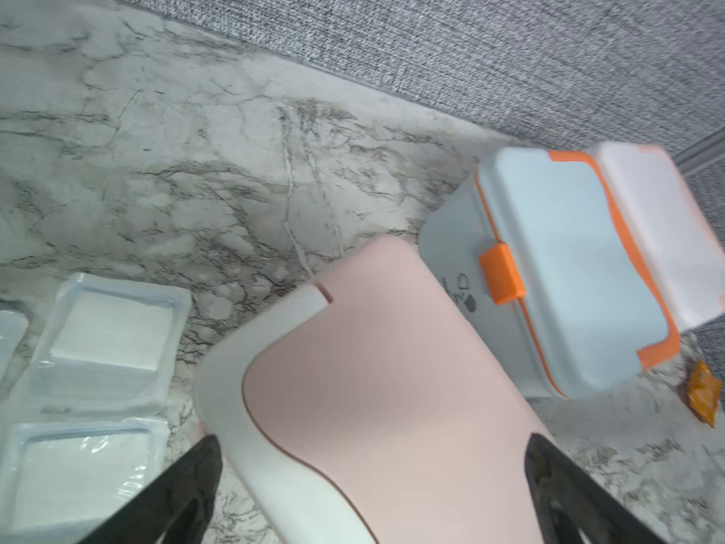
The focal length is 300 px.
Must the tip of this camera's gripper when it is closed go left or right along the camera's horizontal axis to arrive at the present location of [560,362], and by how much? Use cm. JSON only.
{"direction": "right", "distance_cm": 15.3}

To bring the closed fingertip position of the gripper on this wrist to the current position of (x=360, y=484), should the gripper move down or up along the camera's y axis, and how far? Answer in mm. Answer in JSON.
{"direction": "down", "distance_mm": 40}

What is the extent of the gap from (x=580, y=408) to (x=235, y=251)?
47.3 cm

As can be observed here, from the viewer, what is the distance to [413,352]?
17.5cm

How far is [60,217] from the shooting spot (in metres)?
0.273

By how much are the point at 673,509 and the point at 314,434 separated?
1.845 ft

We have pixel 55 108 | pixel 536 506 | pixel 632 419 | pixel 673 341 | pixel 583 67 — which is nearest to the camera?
pixel 536 506

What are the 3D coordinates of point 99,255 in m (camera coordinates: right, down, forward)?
(-0.235, -0.013, 0.274)

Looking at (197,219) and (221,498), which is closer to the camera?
(221,498)

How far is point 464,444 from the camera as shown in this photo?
0.162 meters

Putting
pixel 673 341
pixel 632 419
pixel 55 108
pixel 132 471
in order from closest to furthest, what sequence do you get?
pixel 132 471
pixel 673 341
pixel 55 108
pixel 632 419

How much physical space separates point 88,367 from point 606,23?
727 mm

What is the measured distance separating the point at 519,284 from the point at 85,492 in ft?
1.184

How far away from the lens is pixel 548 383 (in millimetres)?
244

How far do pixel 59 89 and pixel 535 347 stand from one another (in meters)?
0.503

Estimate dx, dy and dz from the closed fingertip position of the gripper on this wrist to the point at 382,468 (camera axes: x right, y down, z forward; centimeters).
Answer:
(0.8, 3.5, 4.9)

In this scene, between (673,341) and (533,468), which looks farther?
(673,341)

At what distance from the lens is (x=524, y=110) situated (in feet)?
1.808

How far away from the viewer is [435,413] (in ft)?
0.533

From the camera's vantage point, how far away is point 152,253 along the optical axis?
0.289 meters

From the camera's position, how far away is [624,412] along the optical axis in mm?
426

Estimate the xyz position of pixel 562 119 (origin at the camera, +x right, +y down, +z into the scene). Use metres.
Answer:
(0.377, -0.268, 0.572)

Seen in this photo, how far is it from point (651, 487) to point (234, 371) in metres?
0.567

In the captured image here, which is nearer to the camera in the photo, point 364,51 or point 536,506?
point 536,506

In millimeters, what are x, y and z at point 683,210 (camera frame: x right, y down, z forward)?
(382, -69, 356)

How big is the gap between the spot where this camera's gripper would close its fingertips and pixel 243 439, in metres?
0.074

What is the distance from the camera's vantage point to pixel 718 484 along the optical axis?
0.447 metres
